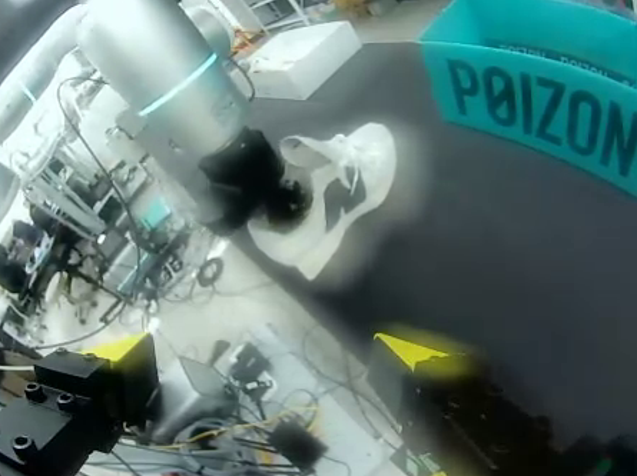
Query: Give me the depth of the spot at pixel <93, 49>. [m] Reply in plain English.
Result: The spot at pixel <93, 49> is at a depth of 0.160 m.
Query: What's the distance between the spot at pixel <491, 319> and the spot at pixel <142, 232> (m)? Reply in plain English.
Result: The 3D distance between the spot at pixel <491, 319> and the spot at pixel <142, 232> comes to 2.422 m.
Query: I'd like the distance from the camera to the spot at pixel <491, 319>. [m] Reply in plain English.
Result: The spot at pixel <491, 319> is at a depth of 0.297 m.
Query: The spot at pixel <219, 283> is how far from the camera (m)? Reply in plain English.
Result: The camera is separated from the spot at pixel <219, 283> by 1.651 m.
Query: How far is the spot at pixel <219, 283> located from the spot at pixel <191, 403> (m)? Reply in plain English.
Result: Going straight from the spot at pixel <219, 283> to the spot at pixel <191, 403> covers 0.829 m.
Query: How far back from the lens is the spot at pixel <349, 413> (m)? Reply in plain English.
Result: The spot at pixel <349, 413> sits 0.910 m from the camera.
